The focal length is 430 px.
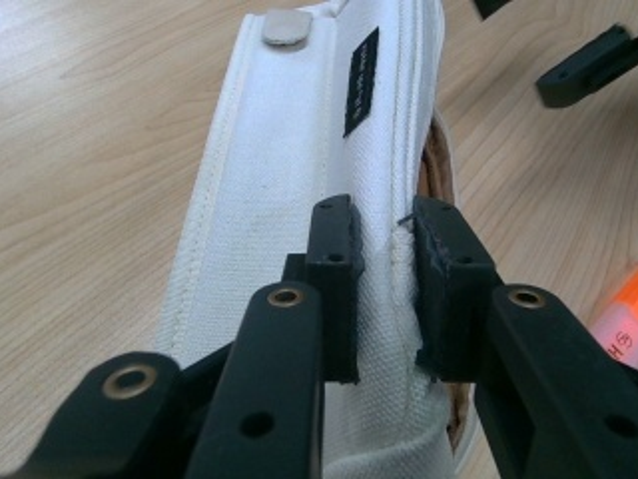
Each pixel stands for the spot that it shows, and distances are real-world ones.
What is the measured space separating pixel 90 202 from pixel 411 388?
16.9cm

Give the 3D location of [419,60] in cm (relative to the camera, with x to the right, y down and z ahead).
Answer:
(3.4, -6.1, 14.4)

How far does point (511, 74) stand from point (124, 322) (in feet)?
0.88

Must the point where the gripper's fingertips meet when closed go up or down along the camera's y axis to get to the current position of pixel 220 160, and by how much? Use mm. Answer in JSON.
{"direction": "up", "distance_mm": 37}

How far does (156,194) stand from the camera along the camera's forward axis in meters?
0.20

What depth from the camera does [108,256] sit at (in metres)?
0.19

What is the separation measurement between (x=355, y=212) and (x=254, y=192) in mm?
80

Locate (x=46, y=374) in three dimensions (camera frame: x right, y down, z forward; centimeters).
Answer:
(-9.8, 4.9, 16.4)

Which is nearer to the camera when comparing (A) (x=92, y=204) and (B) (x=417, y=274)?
(B) (x=417, y=274)

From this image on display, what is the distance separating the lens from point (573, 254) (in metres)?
0.21

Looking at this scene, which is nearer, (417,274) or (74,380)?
(417,274)

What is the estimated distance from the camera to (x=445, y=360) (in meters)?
0.09

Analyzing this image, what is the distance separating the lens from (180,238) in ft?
0.60

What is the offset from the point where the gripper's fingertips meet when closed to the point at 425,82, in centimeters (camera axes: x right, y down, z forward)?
(1.6, -5.4, 3.1)

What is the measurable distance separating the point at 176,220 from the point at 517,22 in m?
0.28

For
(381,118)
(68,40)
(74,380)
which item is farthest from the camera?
(68,40)

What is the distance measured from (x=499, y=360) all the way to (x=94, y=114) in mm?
222

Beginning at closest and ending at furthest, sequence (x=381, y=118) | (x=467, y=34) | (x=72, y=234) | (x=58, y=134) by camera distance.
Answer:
1. (x=381, y=118)
2. (x=72, y=234)
3. (x=58, y=134)
4. (x=467, y=34)

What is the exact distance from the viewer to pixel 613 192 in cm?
23.5

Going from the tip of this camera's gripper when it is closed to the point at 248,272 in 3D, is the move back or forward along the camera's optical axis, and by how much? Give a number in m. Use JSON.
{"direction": "forward", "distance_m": 0.061}

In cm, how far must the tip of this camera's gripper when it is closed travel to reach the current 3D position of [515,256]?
12.6

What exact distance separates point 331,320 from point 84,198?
160 mm

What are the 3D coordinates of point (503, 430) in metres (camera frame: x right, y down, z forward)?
(0.031, 0.032, 0.070)

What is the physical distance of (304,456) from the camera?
4.8cm

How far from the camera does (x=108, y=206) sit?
0.20 m

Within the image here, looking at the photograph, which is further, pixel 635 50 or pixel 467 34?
pixel 467 34

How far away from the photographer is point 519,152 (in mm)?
242
